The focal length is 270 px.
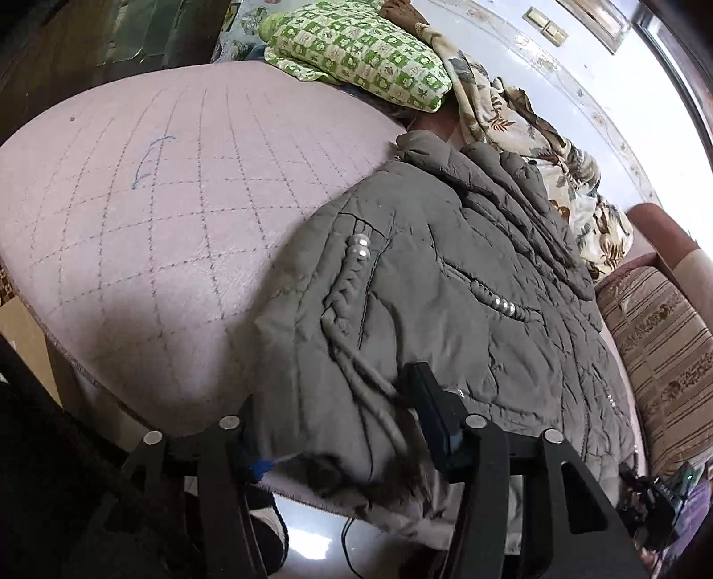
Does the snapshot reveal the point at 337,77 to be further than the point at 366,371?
Yes

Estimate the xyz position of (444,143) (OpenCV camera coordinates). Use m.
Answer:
(0.132, -0.229, 0.348)

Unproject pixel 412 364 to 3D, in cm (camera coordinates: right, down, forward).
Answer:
(2.4, 2.8, 11.0)

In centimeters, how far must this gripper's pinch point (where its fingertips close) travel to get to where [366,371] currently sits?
2.7

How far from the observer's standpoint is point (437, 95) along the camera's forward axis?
0.475 meters

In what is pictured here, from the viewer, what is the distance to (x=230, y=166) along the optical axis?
17.9cm

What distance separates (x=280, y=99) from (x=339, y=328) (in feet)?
1.433

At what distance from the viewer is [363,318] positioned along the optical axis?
0.397ft

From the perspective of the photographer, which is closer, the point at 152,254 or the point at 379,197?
the point at 152,254

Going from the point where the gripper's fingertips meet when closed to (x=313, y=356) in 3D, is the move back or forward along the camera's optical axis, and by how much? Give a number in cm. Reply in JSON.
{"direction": "back", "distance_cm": 2.7}

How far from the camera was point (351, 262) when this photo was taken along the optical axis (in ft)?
0.439

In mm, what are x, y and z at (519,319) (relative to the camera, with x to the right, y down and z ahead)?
(134, 18, 196)

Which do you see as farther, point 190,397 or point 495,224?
point 495,224

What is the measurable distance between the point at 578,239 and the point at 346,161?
2.413 ft

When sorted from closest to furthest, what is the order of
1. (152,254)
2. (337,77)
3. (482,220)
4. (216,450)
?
(216,450) < (152,254) < (482,220) < (337,77)

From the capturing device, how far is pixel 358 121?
453 mm

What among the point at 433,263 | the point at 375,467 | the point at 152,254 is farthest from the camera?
the point at 433,263

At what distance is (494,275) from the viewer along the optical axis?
0.680 feet

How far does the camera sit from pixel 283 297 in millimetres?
116

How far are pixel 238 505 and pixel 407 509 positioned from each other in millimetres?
79

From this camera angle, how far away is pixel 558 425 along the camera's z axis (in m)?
0.136

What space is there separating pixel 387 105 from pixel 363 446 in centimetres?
76.1

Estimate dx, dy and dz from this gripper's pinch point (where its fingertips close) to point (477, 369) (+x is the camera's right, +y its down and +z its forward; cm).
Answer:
(6.5, 0.3, 0.1)

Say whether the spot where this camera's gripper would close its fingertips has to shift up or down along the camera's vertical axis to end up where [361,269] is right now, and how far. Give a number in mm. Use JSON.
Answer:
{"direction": "up", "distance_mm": 48}

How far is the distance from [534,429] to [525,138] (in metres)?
0.784

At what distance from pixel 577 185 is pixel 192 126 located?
41.71 inches

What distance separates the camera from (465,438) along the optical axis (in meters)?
0.069
